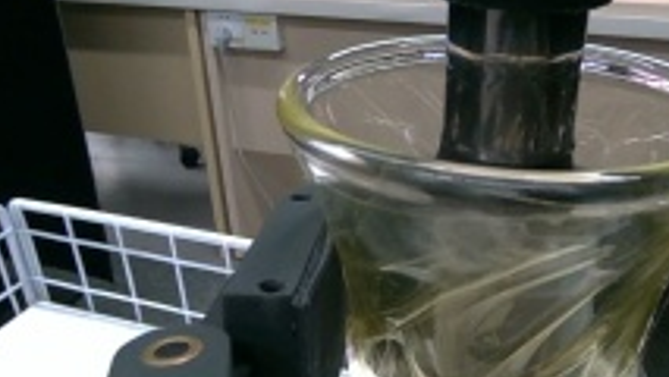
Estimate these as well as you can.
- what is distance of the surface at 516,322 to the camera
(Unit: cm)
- The camera is 7 centimetres from the surface at 516,322.
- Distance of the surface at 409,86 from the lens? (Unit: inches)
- The depth is 4 inches.
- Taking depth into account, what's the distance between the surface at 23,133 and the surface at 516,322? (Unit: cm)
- The distance is about 148 centimetres.
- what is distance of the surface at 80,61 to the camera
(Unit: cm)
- It's 179 centimetres away.
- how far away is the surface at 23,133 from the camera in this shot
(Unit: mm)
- Looks like 1411 millimetres.
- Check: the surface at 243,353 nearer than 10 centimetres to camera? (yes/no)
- Yes.
